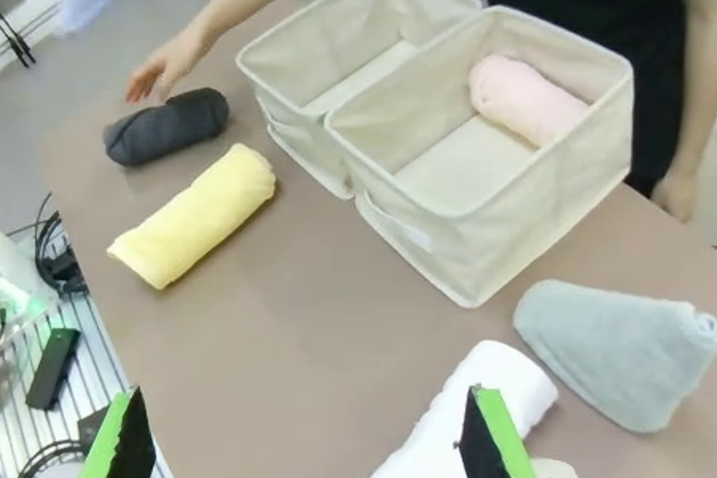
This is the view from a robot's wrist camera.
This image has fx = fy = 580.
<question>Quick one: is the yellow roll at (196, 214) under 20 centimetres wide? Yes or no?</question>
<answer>yes</answer>
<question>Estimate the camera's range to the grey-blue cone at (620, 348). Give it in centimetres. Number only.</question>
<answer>37.3</answer>
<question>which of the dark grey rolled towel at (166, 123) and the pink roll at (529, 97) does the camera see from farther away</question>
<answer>dark grey rolled towel</answer>
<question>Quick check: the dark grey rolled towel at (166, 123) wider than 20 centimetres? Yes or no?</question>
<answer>no</answer>
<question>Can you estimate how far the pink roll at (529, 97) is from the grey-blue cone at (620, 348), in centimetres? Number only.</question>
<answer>34.5</answer>
